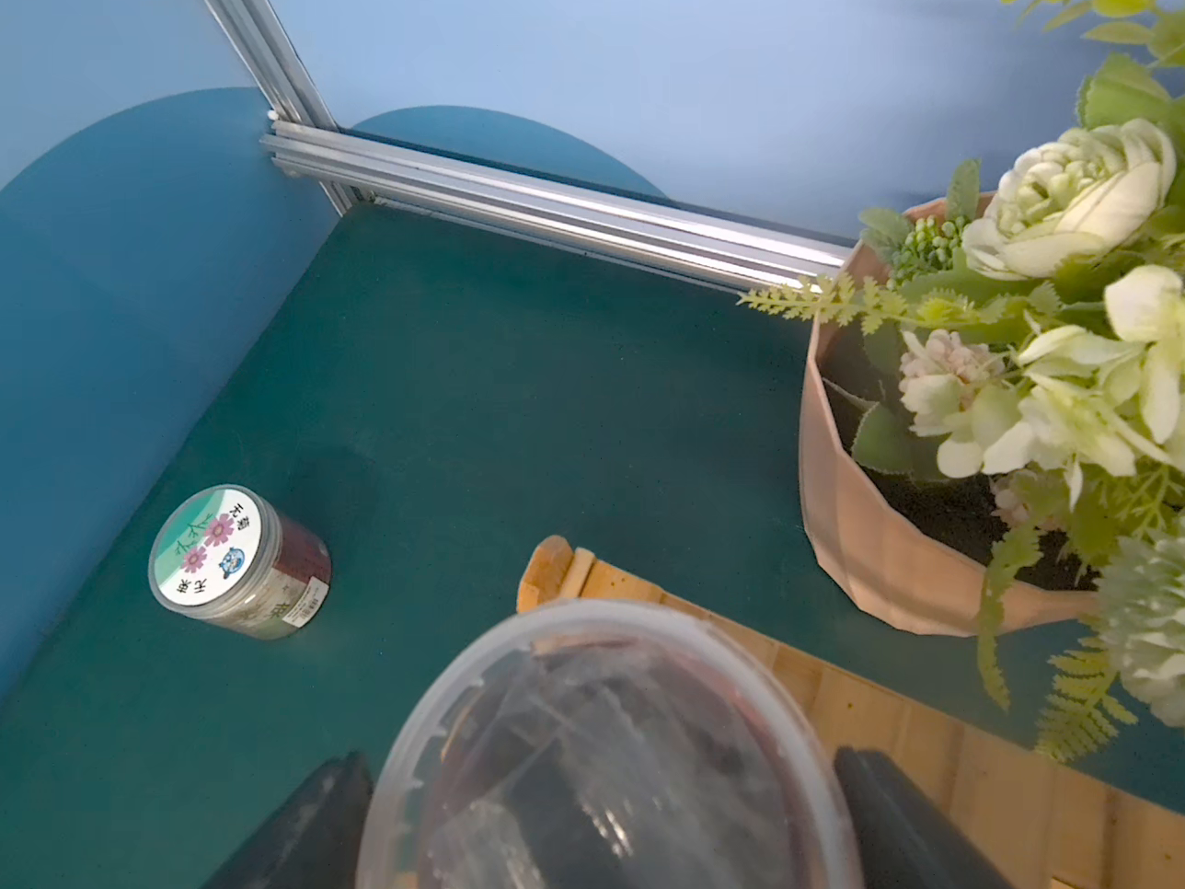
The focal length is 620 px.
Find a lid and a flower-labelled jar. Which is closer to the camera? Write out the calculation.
Lid: pixel (609, 853), depth ≈ 8.3 cm
Flower-labelled jar: pixel (241, 565), depth ≈ 40.1 cm
Compare the depths: 8.3 < 40.1
Answer: lid
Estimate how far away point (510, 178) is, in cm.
52.9
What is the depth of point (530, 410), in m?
0.52
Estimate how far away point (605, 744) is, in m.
0.09
